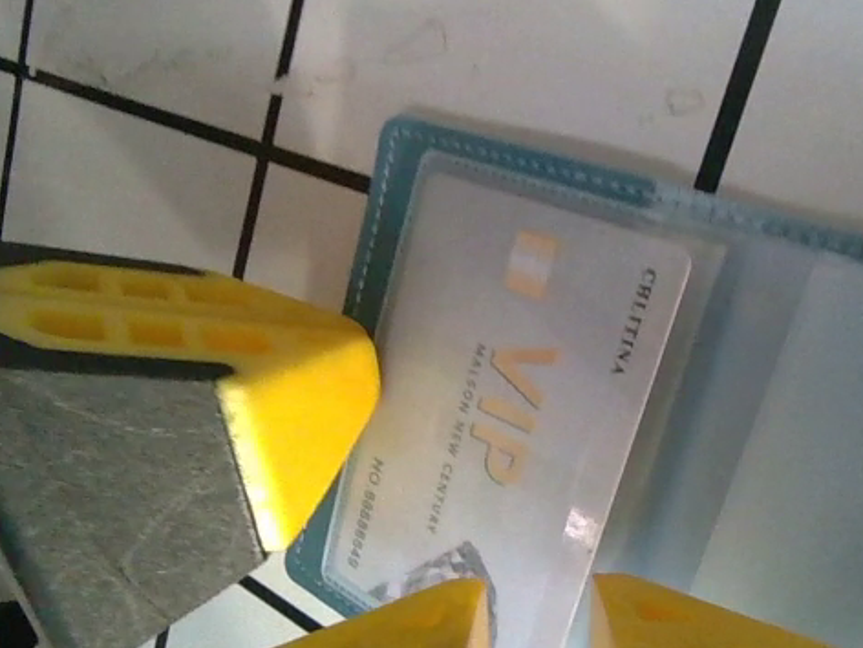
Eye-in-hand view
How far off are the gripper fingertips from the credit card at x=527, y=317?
The gap is 2.1 in.
